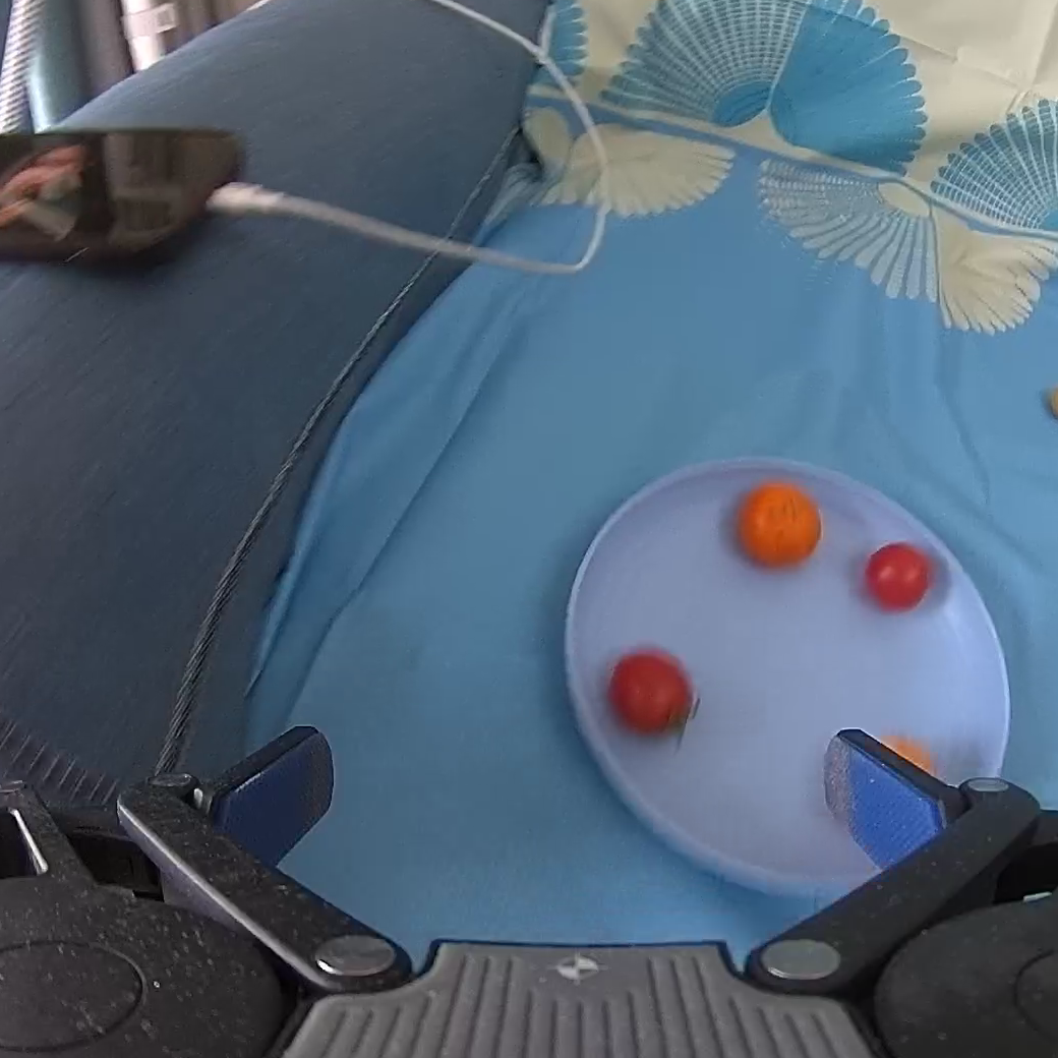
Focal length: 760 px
**Given the phone, is the orange @ (776, 527) left or right of it in the image?**
Right

**Which way does the phone need to move relative to the camera to reach the plate @ (787, 655), farther or closer?**
Farther

**To get the orange @ (776, 527) to the phone, which way does it have to go in the frame: down or up?**
Up

**The orange @ (776, 527) is fixed in place. Closer to the camera or farther from it: which way does the phone have to go to reach it?**
Farther

**Which horizontal direction does the phone take toward the plate @ (787, 655) in this image, right or left?**
Right

**Would the tomato @ (652, 697) be narrow enough to fit between fingers spread 6 cm apart? Yes or no?**
Yes

